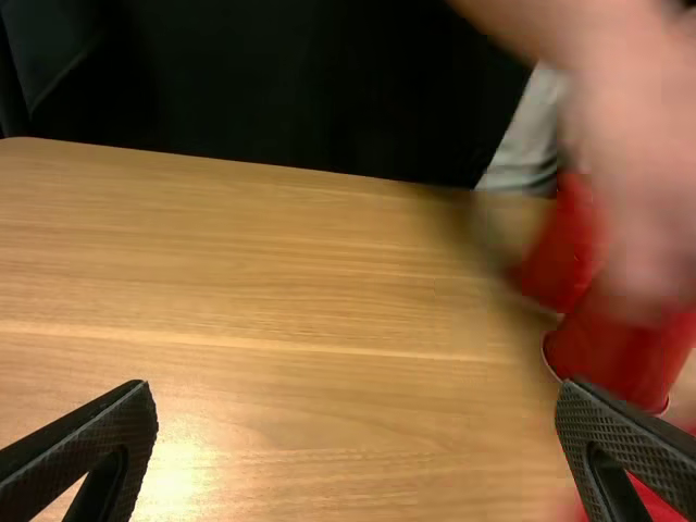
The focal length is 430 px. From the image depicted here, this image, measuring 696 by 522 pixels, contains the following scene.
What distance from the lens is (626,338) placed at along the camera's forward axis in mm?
296

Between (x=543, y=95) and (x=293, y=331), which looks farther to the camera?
(x=543, y=95)

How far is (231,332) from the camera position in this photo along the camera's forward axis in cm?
31.8

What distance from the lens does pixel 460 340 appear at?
13.73 inches

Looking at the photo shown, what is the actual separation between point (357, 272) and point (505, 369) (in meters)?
0.157

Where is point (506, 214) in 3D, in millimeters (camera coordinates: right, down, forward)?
(212, -61, 584)

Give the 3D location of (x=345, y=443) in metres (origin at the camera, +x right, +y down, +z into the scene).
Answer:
(-0.004, 0.111, 0.255)

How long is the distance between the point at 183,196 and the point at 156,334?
0.225 metres

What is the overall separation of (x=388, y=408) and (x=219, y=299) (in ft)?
0.531

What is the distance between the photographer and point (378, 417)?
275mm

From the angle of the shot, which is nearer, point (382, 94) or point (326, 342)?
point (326, 342)

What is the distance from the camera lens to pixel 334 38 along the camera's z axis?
1.907ft

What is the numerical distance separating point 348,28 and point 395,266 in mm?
357

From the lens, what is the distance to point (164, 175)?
523 mm

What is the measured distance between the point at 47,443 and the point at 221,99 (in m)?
0.637

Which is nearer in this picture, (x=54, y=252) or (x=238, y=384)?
(x=238, y=384)

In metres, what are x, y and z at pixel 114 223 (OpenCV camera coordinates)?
(-0.234, -0.035, 0.417)

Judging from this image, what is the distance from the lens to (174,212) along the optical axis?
0.450 metres

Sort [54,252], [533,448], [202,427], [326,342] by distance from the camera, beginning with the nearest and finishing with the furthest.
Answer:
[202,427], [533,448], [326,342], [54,252]

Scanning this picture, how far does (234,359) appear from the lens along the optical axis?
0.971 feet

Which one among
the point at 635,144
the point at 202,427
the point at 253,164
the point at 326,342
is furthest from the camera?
the point at 253,164

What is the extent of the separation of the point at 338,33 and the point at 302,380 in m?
0.486

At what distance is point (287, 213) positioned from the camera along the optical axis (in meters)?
0.487
